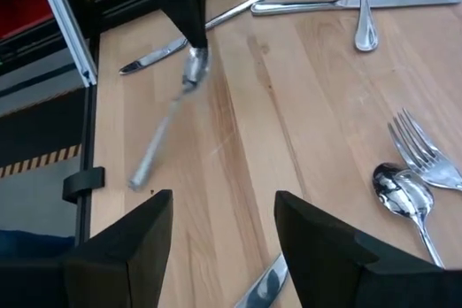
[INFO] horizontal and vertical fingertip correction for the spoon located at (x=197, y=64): Left: 0.011 m, up: 0.033 m.
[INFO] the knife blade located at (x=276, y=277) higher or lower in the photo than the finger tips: Lower.
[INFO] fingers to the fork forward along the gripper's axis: 0.119 m.
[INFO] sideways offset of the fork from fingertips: Right: 0.178 m.
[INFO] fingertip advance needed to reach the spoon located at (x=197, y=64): 0.232 m.
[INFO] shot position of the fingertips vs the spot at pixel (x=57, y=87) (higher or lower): Lower.
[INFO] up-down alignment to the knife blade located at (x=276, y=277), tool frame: Down: 0.124 m.
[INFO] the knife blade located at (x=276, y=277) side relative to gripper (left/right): Right.
